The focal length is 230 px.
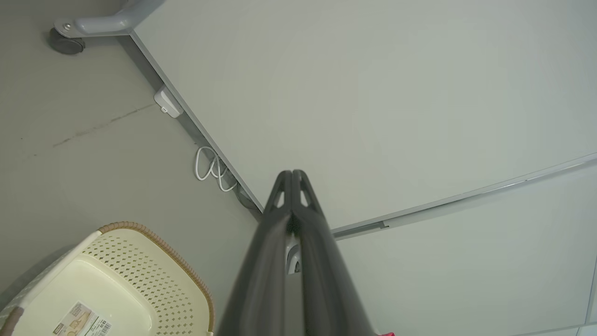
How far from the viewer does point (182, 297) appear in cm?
45.9

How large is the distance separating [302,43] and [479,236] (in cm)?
98.0

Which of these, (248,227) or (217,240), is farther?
(248,227)

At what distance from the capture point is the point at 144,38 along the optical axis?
640 millimetres

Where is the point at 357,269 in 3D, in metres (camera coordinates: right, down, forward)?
(0.282, 0.515, 1.063)

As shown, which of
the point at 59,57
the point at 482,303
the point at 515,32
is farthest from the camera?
the point at 482,303

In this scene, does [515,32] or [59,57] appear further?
[515,32]

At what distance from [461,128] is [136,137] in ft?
3.104

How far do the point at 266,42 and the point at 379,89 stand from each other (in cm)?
34.3

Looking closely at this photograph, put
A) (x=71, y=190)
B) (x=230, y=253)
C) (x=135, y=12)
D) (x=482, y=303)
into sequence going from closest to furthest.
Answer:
(x=71, y=190), (x=135, y=12), (x=230, y=253), (x=482, y=303)

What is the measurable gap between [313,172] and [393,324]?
3.706ft

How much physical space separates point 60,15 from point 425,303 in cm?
177.4

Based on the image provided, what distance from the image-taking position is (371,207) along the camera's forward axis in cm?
87.2

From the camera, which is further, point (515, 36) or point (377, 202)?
point (377, 202)

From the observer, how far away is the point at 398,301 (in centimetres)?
115.5

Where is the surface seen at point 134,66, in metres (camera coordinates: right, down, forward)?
(-0.508, -0.292, 0.685)

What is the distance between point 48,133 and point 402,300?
4.863 feet

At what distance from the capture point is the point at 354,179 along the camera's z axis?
0.815m

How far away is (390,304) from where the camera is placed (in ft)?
3.876

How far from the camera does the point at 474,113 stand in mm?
655

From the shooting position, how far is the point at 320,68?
25.07 inches

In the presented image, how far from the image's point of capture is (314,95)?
0.677 m

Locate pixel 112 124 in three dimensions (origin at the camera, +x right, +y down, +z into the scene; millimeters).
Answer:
(-473, -92, 563)
